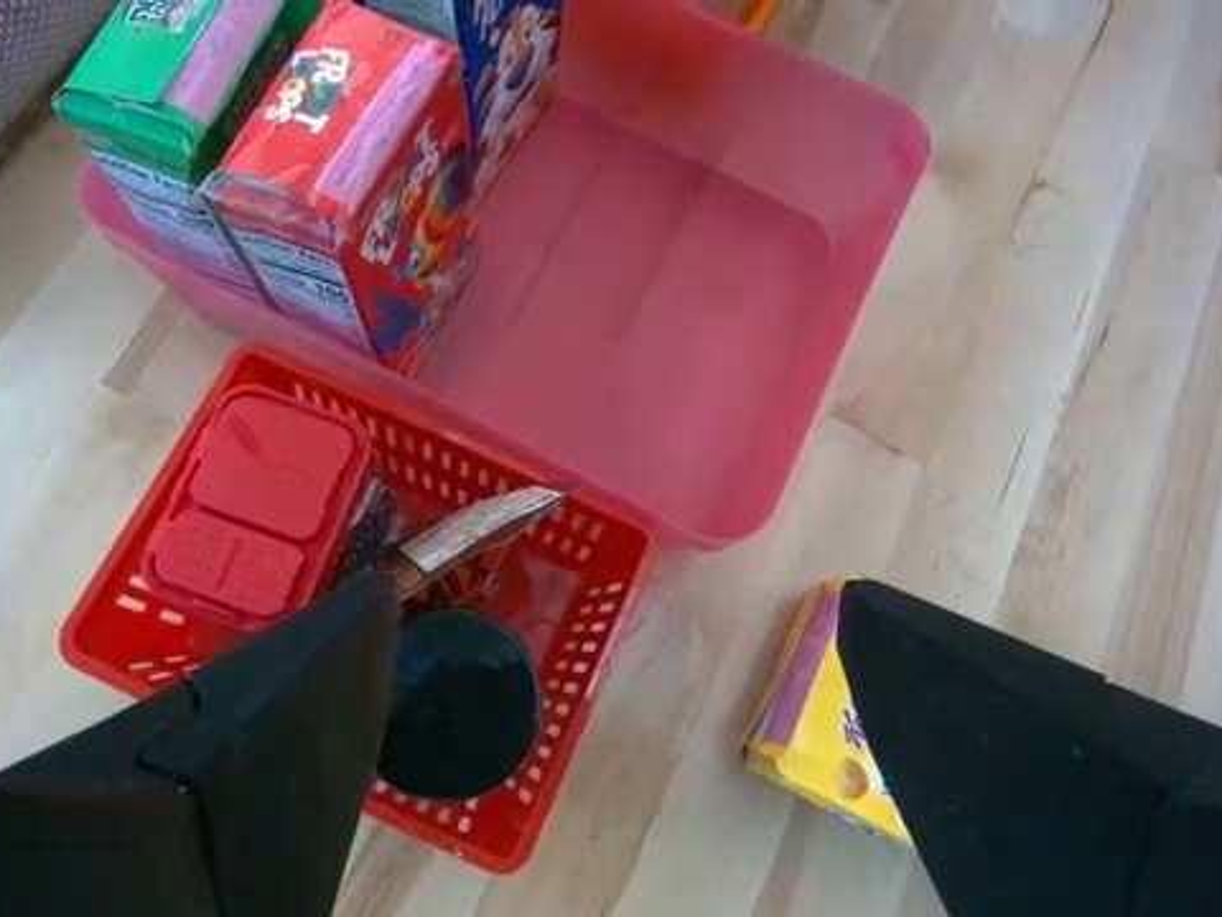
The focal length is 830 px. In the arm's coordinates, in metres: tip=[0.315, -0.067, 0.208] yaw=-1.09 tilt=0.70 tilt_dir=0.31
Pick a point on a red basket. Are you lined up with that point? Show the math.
Red basket: pixel (566, 548)
Spot straight below the gripper: (540, 673)
Offset right in the picture ≈ 0.021 m
Offset up in the picture ≈ 0.053 m
Picture right, in the arm's axes = (cos(yaw), sin(yaw)) = (cos(-1.09), sin(-1.09)) = (0.462, -0.887)
Picture up, in the arm's axes = (-sin(yaw), cos(yaw)) = (0.887, 0.462)
Move = offset right × picture right + offset up × picture up = 0.021 × (0.462, -0.887) + 0.053 × (0.887, 0.462) = (0.057, 0.006) m
Target = tip + move = (0.315, -0.067) + (0.057, 0.006) = (0.372, -0.061) m
Distance to move = √(0.057² + 0.006²) = 0.057 m
Lined up (within 0.02 m)? 0.057 ≥ 0.02, so no
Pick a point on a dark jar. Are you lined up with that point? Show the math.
Dark jar: pixel (451, 714)
Spot straight below the gripper: (540, 673)
Offset right in the picture ≈ -0.020 m
Offset up in the picture ≈ -0.009 m
Picture right, in the arm's axes = (cos(yaw), sin(yaw)) = (cos(-1.09), sin(-1.09)) = (0.462, -0.887)
Picture up, in the arm's axes = (-sin(yaw), cos(yaw)) = (0.887, 0.462)
Move = offset right × picture right + offset up × picture up = -0.020 × (0.462, -0.887) + (-0.009) × (0.887, 0.462) = (-0.017, 0.014) m
Target = tip + move = (0.315, -0.067) + (-0.017, 0.014) = (0.298, -0.053) m
Distance to move = √((-0.017)² + 0.014²) = 0.022 m
Lined up (within 0.02 m)? 0.022 ≥ 0.02, so no
